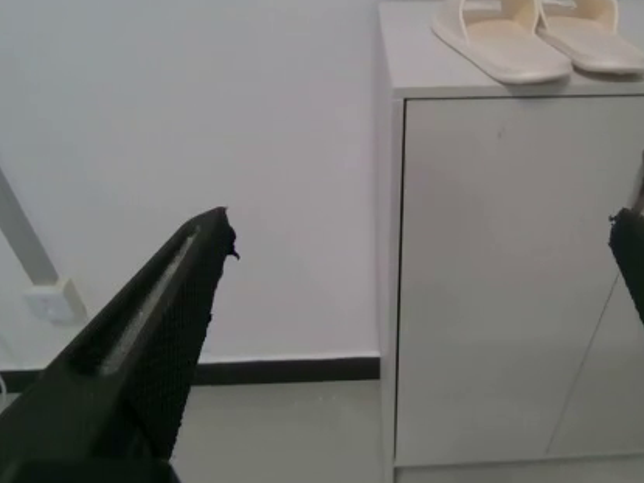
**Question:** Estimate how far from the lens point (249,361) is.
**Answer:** about 83.5 cm

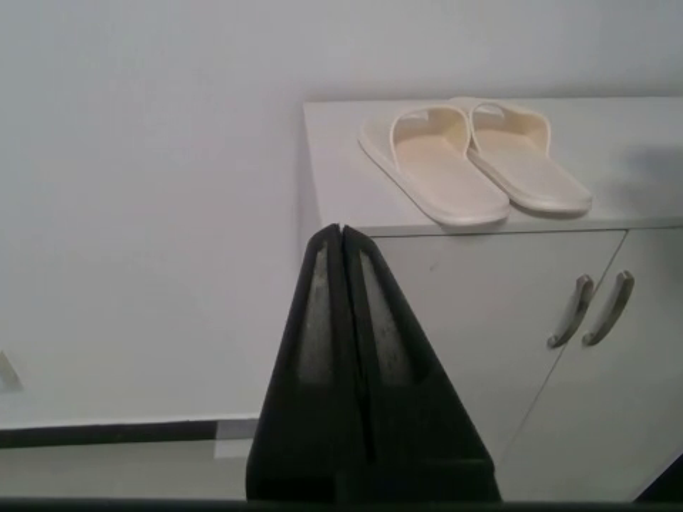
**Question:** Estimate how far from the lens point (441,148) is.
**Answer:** about 35.9 cm

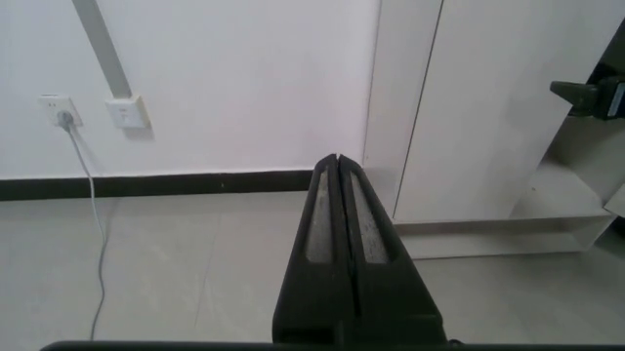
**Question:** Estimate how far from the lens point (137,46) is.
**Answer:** about 52.6 cm

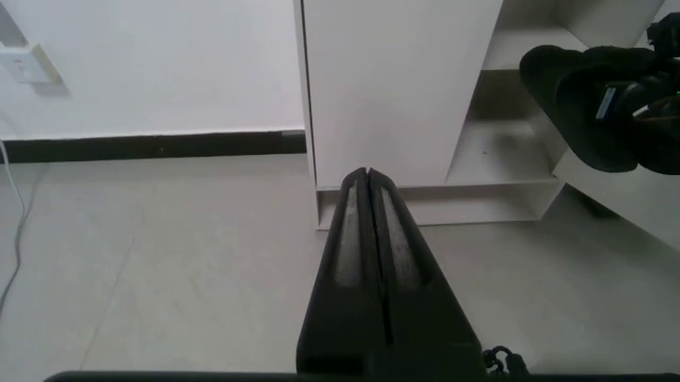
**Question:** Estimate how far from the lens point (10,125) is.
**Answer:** about 64.7 cm

